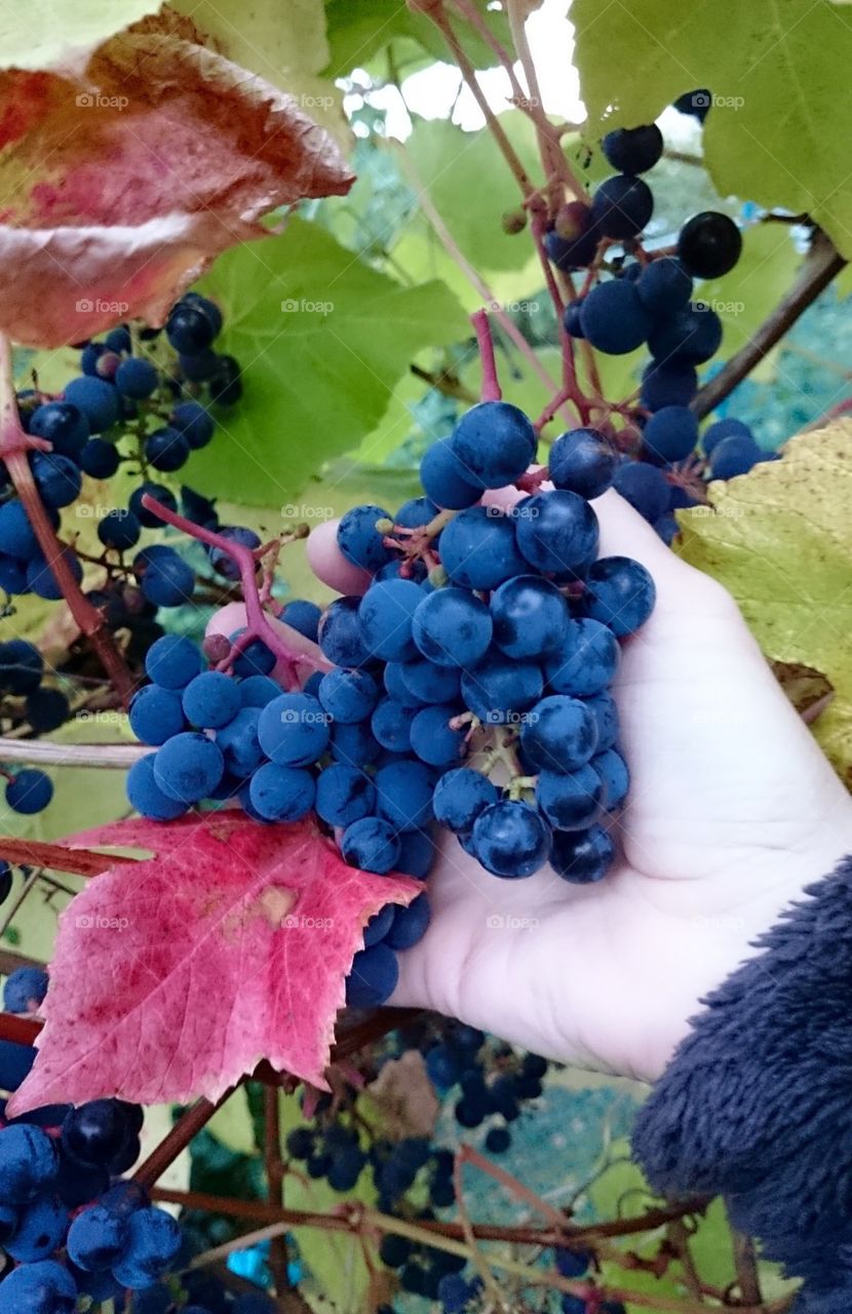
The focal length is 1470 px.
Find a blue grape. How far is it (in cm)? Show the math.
Pixel: (493, 445)
Endpoints: (481, 487), (505, 402)
Size in the image = sqrt((505 - 481)**2 + (487 - 402)**2) = 88 px
Actual size ~ 1.5 cm
Distance = focal length * actual size / size in the image = 1470 * 1.5 / 88 = 25.1 cm
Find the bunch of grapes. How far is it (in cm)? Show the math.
Pixel: (651, 322)
Endpoints: (616, 132), (670, 539)
Size in the image = sqrt((670 - 616)**2 + (539 - 132)**2) = 411 px
Actual size ~ 9.1 cm
Distance = focal length * actual size / size in the image = 1470 * 9.1 / 411 = 32.5 cm
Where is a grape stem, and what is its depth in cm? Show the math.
Pixel: (247, 589)
Endpoints: (146, 493), (299, 686)
Size in the image = sqrt((299 - 146)**2 + (686 - 493)**2) = 246 px
Actual size ~ 4.9 cm
Distance = focal length * actual size / size in the image = 1470 * 4.9 / 246 = 29.3 cm
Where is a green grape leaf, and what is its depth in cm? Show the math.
Pixel: (310, 359)
Endpoints: (229, 496), (363, 264)
Size in the image = sqrt((363 - 229)**2 + (496 - 264)**2) = 268 px
Actual size ~ 6.7 cm
Distance = focal length * actual size / size in the image = 1470 * 6.7 / 268 = 36.8 cm
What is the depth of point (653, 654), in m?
0.28
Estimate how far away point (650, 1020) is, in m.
0.28
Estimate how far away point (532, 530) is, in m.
0.26
